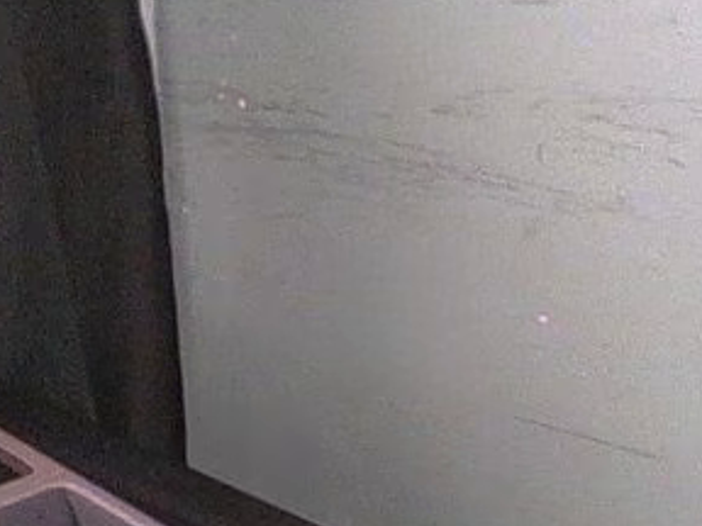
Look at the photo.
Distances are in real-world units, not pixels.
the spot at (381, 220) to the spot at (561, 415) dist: 227 millimetres.
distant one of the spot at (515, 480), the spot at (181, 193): The spot at (181, 193).
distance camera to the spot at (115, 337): 1008 millimetres.
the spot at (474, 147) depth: 774 millimetres.
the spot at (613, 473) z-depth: 762 millimetres.
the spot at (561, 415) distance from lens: 778 millimetres.
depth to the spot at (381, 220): 847 millimetres.
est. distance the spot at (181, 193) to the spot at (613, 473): 509 millimetres.
